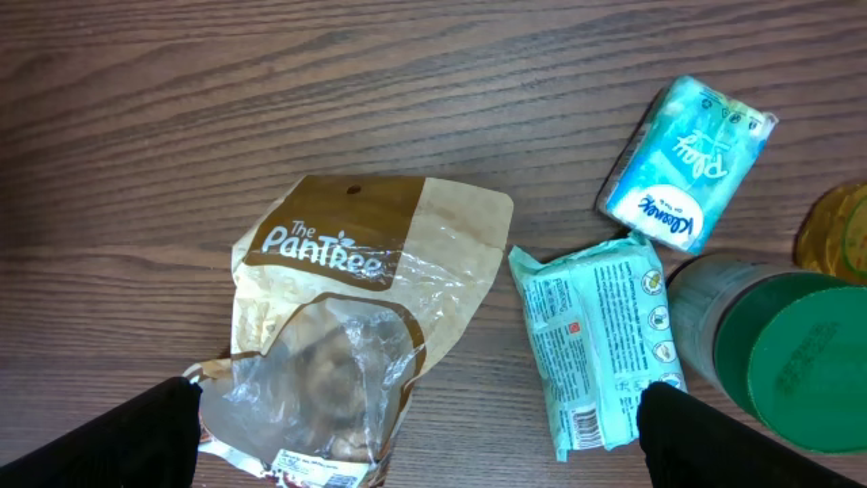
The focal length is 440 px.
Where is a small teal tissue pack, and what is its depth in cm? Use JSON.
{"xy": [690, 163], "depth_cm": 21.0}
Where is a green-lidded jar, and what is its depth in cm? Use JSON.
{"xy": [793, 358], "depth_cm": 16.3}
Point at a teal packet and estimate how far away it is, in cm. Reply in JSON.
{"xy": [592, 336], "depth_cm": 22.7}
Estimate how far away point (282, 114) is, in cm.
25.5
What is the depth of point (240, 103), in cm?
25.7
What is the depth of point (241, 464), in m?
0.254
